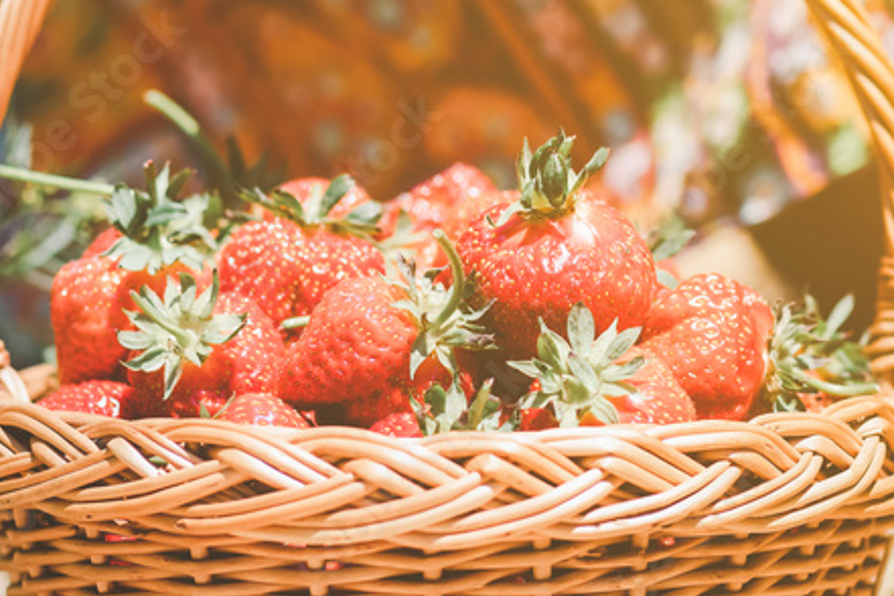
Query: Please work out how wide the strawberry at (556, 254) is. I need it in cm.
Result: The strawberry at (556, 254): about 5.0 centimeters.
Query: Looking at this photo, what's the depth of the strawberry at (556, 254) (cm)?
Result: The depth is 37.8 centimeters.
